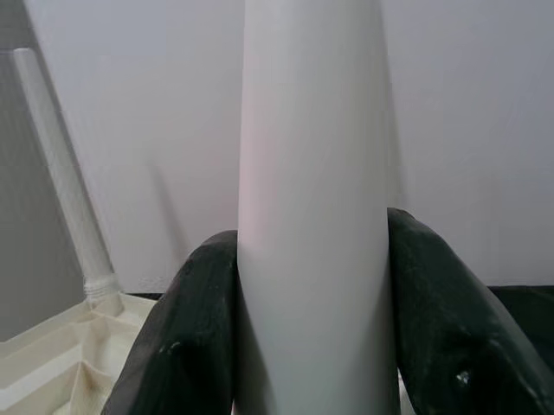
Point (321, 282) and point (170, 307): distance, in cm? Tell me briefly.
The distance separating point (321, 282) and point (170, 307) is roughly 2.8 cm.
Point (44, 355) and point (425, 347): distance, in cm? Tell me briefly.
The distance separating point (44, 355) and point (425, 347) is roughly 47.1 cm.
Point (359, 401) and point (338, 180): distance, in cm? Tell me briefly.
The distance separating point (359, 401) and point (338, 180) is roughly 4.3 cm.
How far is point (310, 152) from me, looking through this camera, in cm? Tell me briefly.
Along the camera's viewing axis, point (310, 152) is 7.1 cm out.
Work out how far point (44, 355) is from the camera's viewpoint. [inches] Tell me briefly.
The range from the camera to point (44, 355) is 15.5 in.
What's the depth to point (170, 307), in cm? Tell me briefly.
From where the picture was taken, point (170, 307) is about 6.1 cm away.
